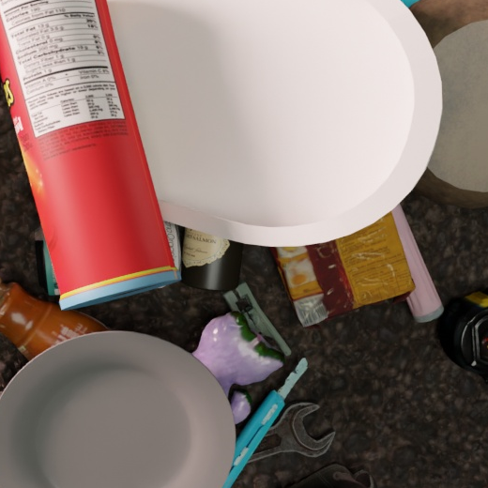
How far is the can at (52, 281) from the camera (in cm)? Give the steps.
Opposite edges: (37, 262), (180, 257)
Physical size ≈ 10.6 cm
Size in the image = sqrt((180 - 37)^2 + (262 - 257)^2) = 143 px
Focal length ≈ 860 px
Distance from the camera = focal length * physical size / size in the image = 860 * 10.6 / 143 = 63.7 cm
